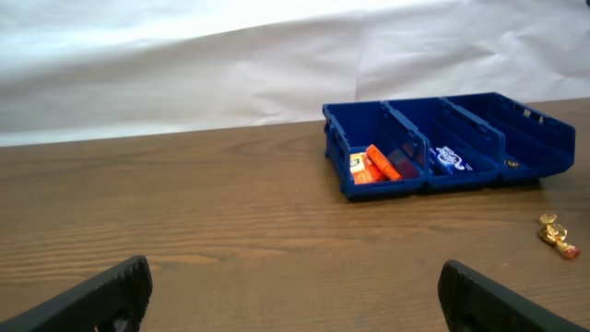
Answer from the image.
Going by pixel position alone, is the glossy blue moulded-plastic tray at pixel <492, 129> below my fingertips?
No.
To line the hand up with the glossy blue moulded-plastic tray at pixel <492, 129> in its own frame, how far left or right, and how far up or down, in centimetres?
Shift 24.1 cm right and 5.2 cm down.
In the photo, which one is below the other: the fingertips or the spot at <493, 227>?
The fingertips appear below the spot at <493, 227> in the photo.
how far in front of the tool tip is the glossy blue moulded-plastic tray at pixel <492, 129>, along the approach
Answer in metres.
0.305 m ahead.
